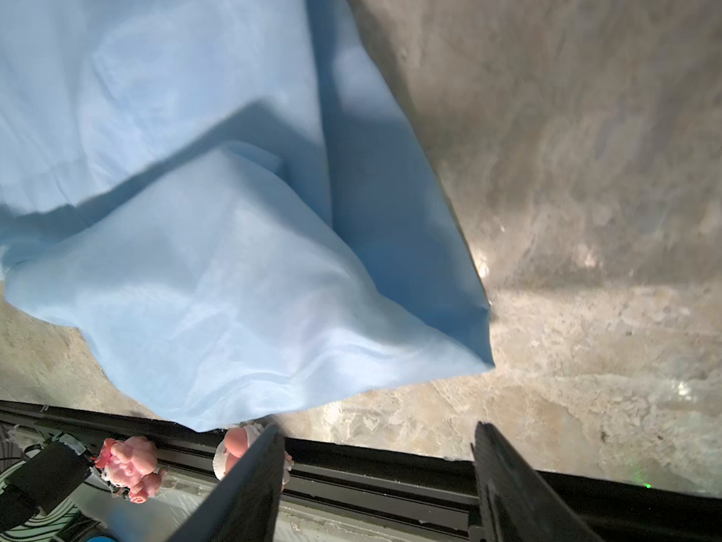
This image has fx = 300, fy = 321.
### From where the camera sits, does the point at <295, 59> lie nearer than the point at <44, 485>?
yep

### Is it the case that the point at <444, 156> is closer to the camera than the point at <554, 396>?
yep

### I'm wondering how far the point at <113, 432> is from the point at <554, 396>. Round it.
47 cm

### Camera-to-point at <113, 432> range? Round it.
38 cm

